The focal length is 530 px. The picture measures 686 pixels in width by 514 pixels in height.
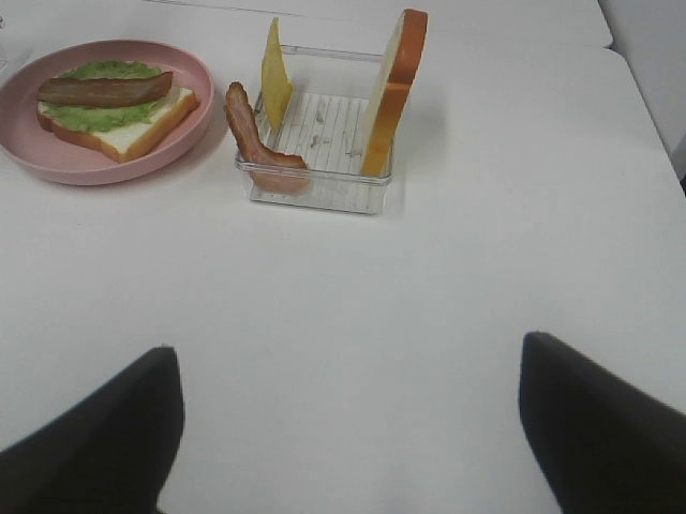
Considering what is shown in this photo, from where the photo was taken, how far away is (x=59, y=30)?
0.645m

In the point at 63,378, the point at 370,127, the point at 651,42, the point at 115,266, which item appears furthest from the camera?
the point at 651,42

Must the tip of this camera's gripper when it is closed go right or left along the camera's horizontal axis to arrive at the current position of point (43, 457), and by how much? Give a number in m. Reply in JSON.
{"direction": "left", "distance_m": 0.042}

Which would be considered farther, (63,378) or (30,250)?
(30,250)

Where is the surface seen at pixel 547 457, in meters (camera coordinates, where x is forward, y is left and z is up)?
(0.108, -0.041, -0.044)

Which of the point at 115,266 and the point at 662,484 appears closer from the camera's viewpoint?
the point at 662,484

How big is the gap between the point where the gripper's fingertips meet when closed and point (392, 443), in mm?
249

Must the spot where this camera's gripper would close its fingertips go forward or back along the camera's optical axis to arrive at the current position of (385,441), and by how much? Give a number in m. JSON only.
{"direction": "forward", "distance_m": 0.227}

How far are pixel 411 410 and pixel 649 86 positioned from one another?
46.8 cm

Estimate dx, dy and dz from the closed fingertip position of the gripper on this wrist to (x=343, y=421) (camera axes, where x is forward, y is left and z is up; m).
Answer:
(0.234, 0.000, -0.090)

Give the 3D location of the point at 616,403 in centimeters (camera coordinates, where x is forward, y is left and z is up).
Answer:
(8.7, -4.4, -2.7)

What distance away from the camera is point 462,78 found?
2.024 feet

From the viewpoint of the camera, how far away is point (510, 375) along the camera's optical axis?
380 mm

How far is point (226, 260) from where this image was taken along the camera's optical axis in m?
0.437

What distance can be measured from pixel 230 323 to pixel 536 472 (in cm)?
22.8

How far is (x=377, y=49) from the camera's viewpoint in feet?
2.124

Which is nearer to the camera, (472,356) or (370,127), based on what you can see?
(472,356)

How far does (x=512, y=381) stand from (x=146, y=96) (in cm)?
41.3

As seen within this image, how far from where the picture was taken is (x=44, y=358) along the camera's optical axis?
14.78 inches

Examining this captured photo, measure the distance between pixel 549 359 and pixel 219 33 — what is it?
64.3 cm

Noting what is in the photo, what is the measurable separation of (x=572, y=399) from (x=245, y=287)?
34.4 centimetres

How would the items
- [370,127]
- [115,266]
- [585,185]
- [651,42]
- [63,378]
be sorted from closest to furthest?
[63,378] < [115,266] < [370,127] < [585,185] < [651,42]

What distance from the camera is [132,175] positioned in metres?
0.475

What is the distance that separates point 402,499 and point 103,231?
312 mm

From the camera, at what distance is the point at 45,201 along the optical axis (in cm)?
46.9

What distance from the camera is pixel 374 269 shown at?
436 mm

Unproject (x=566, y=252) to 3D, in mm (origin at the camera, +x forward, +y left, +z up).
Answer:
(457, -190, -12)
